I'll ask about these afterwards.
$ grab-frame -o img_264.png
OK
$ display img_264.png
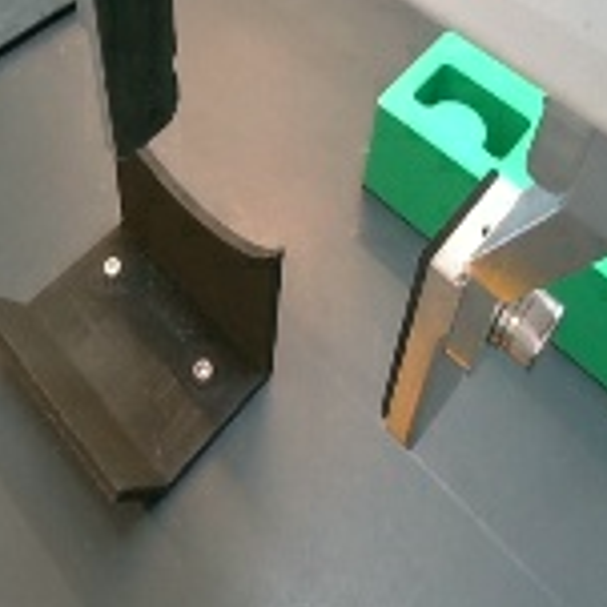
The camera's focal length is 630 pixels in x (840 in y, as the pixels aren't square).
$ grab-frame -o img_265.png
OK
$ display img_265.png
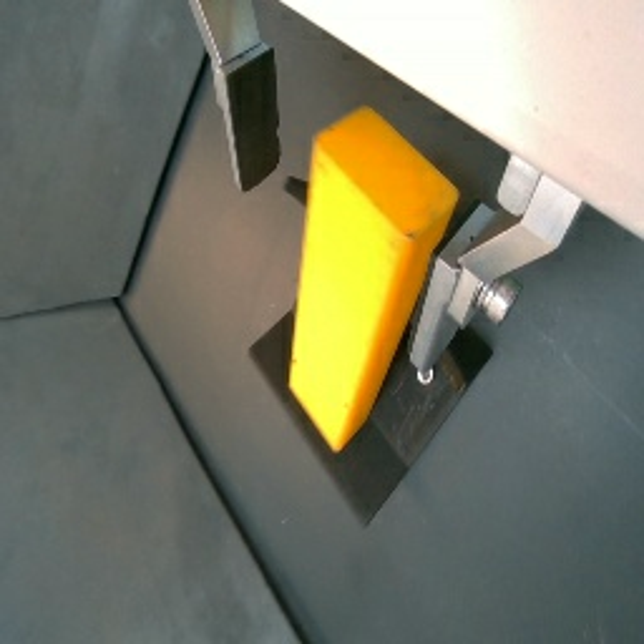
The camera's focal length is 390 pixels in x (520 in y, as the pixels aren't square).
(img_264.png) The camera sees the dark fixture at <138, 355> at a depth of thirty-three centimetres.
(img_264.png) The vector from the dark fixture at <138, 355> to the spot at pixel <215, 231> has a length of seven centimetres.
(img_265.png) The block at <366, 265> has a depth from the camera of fifteen centimetres.
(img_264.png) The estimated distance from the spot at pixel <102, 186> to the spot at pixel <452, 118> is twenty-two centimetres.
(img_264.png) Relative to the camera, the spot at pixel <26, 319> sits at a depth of thirty-two centimetres.
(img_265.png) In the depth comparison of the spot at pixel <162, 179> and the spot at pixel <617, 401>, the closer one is the spot at pixel <617, 401>.
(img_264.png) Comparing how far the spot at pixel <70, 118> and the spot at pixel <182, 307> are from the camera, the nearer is the spot at pixel <182, 307>.
